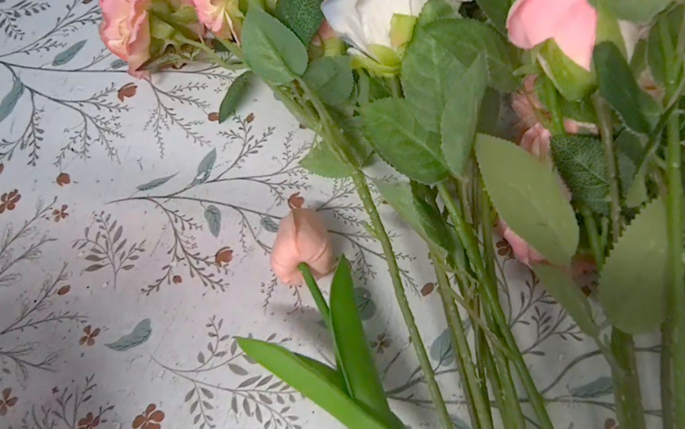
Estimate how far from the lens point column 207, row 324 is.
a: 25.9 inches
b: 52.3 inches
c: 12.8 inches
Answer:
c
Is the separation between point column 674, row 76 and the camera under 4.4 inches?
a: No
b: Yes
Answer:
a
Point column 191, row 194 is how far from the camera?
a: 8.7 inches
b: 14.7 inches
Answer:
b
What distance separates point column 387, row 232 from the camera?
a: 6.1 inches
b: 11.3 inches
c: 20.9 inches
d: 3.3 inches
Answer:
b
